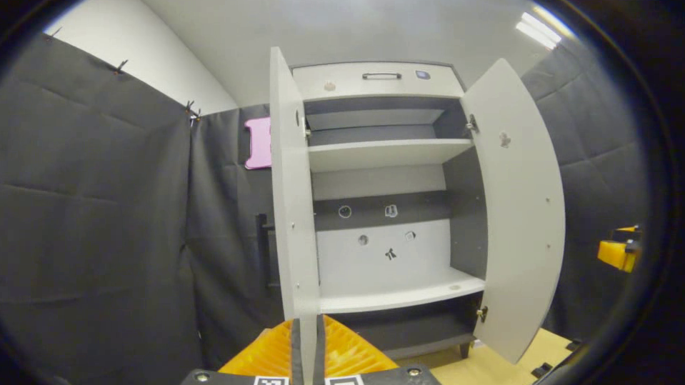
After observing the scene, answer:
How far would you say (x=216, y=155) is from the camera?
3.208ft

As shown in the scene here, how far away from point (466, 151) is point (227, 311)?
50.52 inches

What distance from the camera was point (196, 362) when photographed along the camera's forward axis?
2.316ft

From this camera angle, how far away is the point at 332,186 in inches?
30.88

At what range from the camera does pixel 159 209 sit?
0.819 m

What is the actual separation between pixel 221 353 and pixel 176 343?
0.293 m

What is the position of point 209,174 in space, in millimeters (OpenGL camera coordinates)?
(-631, 105, -959)

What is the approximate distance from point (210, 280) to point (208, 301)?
146 millimetres

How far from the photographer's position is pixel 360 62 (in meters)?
0.587

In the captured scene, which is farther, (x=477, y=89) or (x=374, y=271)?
(x=374, y=271)

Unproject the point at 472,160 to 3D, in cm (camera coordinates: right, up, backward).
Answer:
(39.6, 11.2, -60.5)

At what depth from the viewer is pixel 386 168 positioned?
2.643 feet

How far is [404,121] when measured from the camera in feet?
2.573

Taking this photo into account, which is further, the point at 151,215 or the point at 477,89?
the point at 151,215

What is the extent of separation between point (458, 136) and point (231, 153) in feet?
3.181

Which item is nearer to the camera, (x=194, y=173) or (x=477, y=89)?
(x=477, y=89)

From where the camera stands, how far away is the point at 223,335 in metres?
0.866

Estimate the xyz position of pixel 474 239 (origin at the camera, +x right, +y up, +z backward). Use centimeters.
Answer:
(41.8, -15.6, -61.5)

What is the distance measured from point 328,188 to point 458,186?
451 millimetres

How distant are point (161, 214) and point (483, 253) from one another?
129.5cm

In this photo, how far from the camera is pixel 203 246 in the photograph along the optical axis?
906mm
